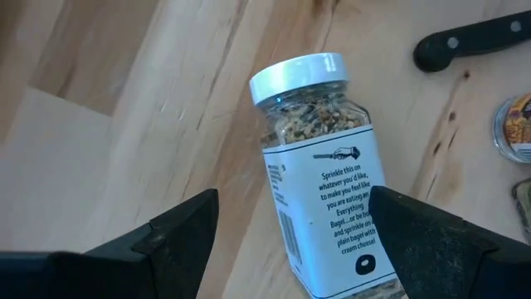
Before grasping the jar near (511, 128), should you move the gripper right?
Yes
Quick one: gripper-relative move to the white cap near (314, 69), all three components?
0.8 centimeters to the right, 5.0 centimeters up, 1.3 centimeters forward
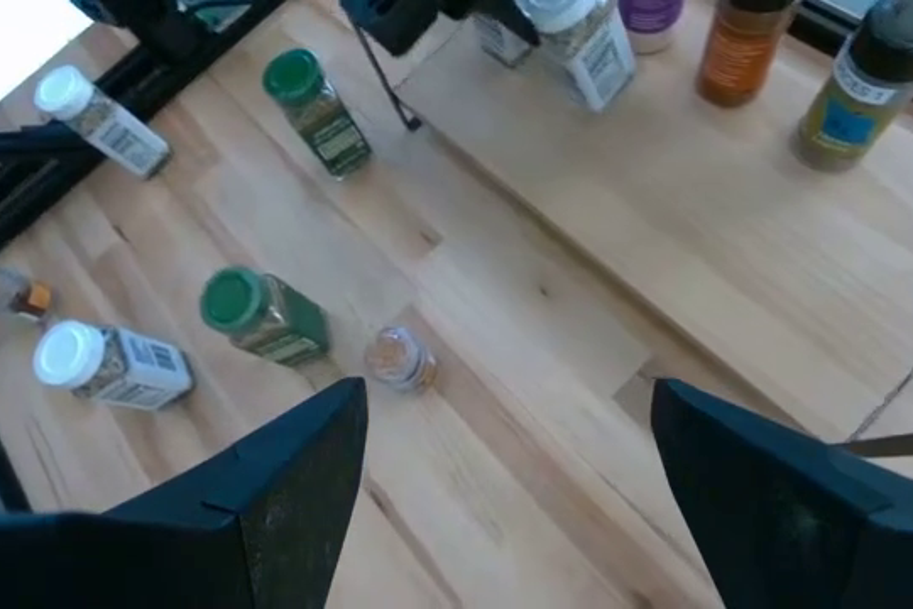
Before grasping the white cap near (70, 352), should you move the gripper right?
No
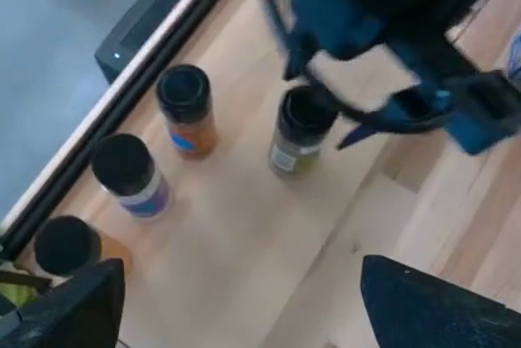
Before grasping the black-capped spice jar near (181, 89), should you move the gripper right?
No
